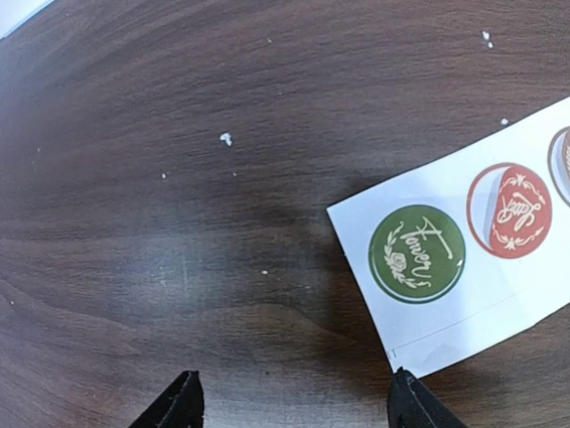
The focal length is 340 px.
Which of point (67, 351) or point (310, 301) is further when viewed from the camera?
point (67, 351)

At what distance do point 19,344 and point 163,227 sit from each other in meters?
0.15

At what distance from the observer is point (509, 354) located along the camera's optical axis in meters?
0.09

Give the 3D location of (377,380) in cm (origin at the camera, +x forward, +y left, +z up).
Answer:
(10.7, -3.2, -5.8)

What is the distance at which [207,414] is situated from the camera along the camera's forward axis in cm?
12.3

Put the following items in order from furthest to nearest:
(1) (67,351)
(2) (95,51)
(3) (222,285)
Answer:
(2) (95,51), (1) (67,351), (3) (222,285)

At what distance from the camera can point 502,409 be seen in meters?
0.09

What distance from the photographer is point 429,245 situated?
10.7cm

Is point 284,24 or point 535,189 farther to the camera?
point 284,24

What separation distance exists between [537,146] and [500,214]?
30mm

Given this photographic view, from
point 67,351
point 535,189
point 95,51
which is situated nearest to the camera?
point 535,189

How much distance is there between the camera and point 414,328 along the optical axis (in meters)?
0.10

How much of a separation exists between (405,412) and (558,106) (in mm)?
120

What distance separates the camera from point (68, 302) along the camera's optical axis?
6.00 inches

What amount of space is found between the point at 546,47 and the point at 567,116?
0.103 ft

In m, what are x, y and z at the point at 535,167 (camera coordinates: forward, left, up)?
(0.098, -0.089, 0.016)

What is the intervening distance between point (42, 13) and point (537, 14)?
348mm

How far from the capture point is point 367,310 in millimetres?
111

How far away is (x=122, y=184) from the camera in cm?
14.8

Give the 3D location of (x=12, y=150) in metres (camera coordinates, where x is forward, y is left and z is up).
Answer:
(0.188, 0.195, 0.044)

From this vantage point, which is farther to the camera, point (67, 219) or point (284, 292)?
point (67, 219)

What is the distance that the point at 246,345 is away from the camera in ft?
0.40

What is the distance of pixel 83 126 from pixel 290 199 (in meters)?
0.13
